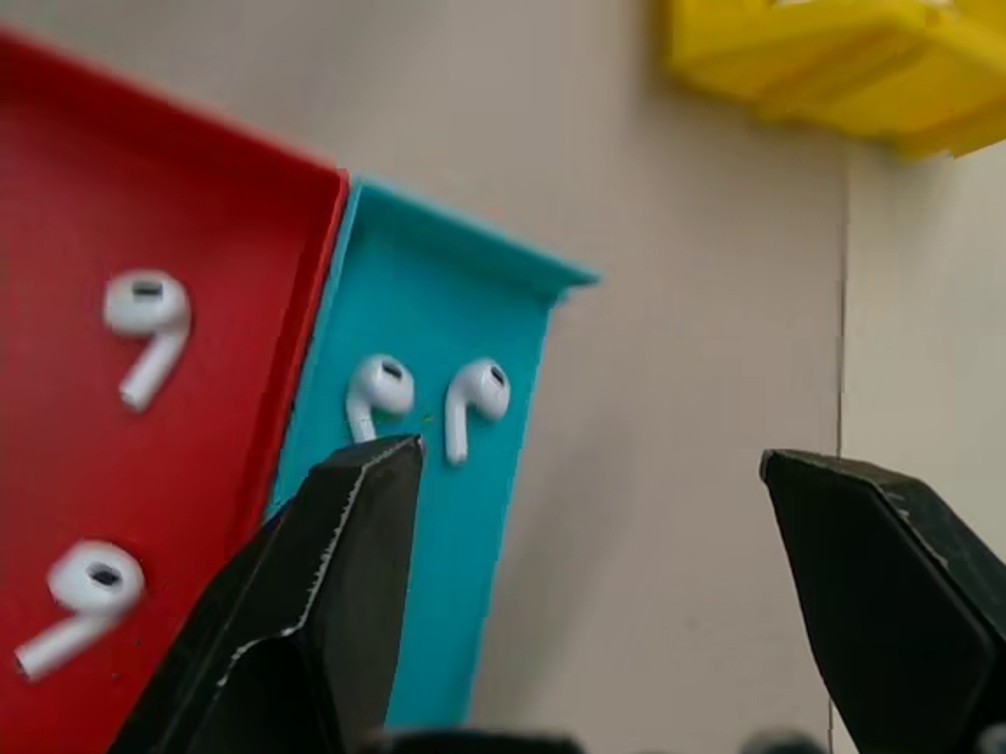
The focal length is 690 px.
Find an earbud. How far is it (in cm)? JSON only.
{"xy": [146, 298], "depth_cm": 15.8}
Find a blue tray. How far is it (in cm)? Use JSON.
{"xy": [433, 290], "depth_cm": 19.0}
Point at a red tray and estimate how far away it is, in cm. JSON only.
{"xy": [118, 179], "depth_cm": 15.7}
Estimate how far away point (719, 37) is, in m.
0.216
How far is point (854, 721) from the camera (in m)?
0.078
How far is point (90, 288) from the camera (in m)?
0.154
